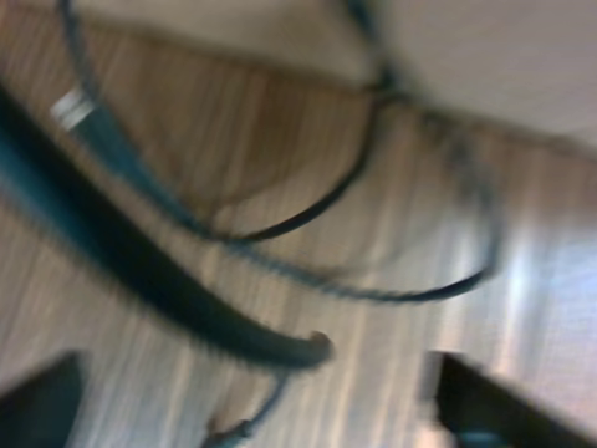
Give me the depth of the point at (488,326). Use metres. Answer: 0.183 m
For this image, is the point at (39,107) less than 0.093 m away from the camera? Answer: No
What depth would a depth sensor at the camera report for the point at (95,316)? Use metres. Answer: 0.167 m
So how far away from us is the point at (524,174) in this picture? Use metres. Answer: 0.189 m
farther from camera: the point at (510,330) or the point at (408,21)? Answer: The point at (510,330)
In three-dimensional space, how far apart are the point at (488,326) and the point at (510,330)? Use metres. Answer: 0.010 m
